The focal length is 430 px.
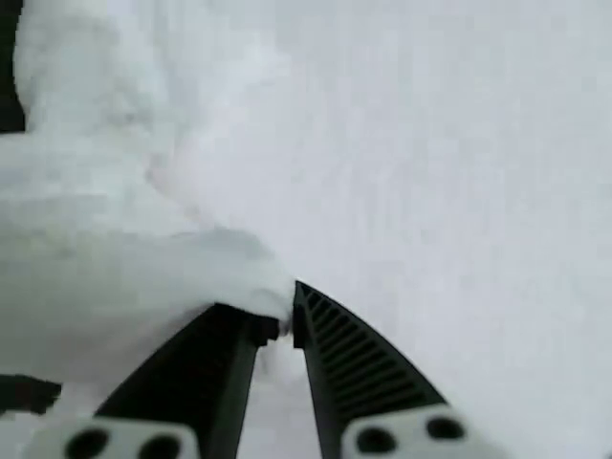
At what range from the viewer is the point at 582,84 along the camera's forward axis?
0.596ft

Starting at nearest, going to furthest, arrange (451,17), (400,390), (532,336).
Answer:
(400,390)
(451,17)
(532,336)

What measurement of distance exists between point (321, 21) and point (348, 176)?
66 millimetres

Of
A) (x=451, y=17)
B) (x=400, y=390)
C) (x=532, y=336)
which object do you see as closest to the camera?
(x=400, y=390)

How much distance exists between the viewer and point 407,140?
19.2cm

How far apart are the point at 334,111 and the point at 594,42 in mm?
109

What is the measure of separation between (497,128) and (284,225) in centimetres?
10.5

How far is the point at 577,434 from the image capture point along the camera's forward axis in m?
0.24

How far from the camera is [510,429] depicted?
24.6cm

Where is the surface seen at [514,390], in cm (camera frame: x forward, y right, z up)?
(23.7, 11.4, -8.9)

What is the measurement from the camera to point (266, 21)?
7.02 inches

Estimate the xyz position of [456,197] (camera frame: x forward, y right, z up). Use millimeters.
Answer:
(201, 70, 14)

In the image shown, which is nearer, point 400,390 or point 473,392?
point 400,390

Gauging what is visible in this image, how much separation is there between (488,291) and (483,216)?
0.132 feet

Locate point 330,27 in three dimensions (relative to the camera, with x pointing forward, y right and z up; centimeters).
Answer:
(17.7, 1.0, 8.2)

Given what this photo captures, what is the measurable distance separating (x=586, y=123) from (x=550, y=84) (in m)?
0.03

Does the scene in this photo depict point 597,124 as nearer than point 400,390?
No

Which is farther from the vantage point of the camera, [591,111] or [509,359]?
[509,359]

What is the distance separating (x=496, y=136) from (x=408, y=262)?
2.76 inches

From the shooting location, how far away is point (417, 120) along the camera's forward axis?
0.619 ft

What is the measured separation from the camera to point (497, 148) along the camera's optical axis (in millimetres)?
192

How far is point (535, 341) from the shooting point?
0.23 m

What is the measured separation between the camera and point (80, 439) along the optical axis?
0.07 m
